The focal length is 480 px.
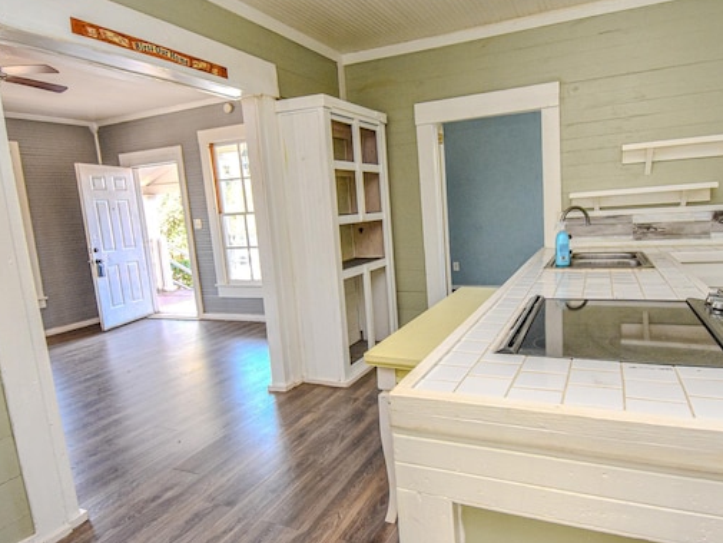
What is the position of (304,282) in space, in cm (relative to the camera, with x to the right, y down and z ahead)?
(-40, 8, 351)

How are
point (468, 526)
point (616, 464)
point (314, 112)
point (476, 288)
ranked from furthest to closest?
point (314, 112)
point (476, 288)
point (468, 526)
point (616, 464)

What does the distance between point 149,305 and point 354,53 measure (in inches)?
171

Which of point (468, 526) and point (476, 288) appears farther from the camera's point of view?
point (476, 288)

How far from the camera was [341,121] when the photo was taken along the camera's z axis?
3.46 meters

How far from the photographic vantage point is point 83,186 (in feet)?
18.8

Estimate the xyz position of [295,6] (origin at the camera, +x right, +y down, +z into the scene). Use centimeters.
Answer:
(-41, -168, 315)

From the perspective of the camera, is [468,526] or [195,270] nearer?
[468,526]

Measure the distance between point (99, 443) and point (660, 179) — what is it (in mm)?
3903

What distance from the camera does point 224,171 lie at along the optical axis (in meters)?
5.82

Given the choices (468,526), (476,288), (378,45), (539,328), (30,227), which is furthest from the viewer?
(30,227)

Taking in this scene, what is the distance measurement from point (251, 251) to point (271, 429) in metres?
3.21

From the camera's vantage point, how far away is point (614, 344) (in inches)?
42.9

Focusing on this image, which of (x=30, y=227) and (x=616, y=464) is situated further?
(x=30, y=227)

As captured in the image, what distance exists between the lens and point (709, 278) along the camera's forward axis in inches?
103

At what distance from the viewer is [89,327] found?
20.2ft

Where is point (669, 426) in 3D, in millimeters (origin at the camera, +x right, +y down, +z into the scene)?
(466, 234, 695)

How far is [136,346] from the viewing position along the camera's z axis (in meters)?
5.16

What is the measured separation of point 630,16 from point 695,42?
17.1 inches

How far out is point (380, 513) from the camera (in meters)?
2.00

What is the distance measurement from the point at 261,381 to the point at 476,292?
1924 mm

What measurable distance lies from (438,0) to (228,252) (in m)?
3.79

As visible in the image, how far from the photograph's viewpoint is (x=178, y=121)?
233 inches
